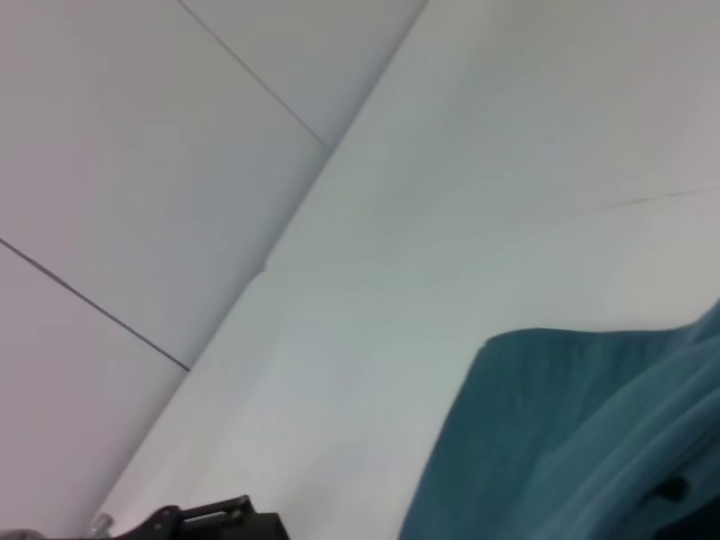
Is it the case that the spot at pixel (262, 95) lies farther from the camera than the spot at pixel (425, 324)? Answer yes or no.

Yes.

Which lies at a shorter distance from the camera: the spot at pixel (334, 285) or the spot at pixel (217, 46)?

The spot at pixel (334, 285).

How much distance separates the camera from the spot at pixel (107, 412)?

About 82.6 cm.

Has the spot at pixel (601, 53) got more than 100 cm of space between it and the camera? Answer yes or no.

No.

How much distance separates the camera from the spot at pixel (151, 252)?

About 86.4 cm.

